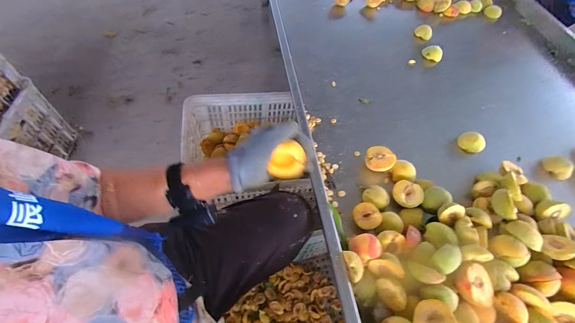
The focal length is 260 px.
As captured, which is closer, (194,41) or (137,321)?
(137,321)

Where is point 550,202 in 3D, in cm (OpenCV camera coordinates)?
(58.1, 9.0, 57.9)

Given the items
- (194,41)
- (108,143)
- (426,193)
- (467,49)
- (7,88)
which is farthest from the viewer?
(194,41)

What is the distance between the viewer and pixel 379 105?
74.1cm

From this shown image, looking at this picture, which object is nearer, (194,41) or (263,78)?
(263,78)

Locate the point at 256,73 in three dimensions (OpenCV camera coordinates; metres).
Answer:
(-0.161, -0.452, 1.344)

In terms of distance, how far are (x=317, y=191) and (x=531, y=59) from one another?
0.965 meters

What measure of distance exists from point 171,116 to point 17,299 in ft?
3.436

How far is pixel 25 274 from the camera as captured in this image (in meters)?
0.199

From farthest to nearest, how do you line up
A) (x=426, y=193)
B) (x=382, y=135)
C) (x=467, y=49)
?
(x=467, y=49)
(x=382, y=135)
(x=426, y=193)

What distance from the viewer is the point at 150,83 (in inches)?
50.03

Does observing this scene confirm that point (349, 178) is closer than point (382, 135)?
Yes

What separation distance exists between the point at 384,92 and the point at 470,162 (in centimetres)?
29.7

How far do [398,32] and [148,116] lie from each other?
1.082 metres

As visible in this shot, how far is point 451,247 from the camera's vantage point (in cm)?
45.8

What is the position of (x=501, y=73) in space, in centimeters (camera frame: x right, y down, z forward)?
(69.6, -28.6, 85.5)

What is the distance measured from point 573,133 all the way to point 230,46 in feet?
4.947

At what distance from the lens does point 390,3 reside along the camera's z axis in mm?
1063

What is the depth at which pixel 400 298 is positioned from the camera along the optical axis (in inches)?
17.75

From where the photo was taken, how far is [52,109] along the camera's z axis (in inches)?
36.20

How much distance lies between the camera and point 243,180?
0.407 m

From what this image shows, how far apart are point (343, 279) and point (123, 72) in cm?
139.0

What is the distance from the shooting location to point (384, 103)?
0.748 metres
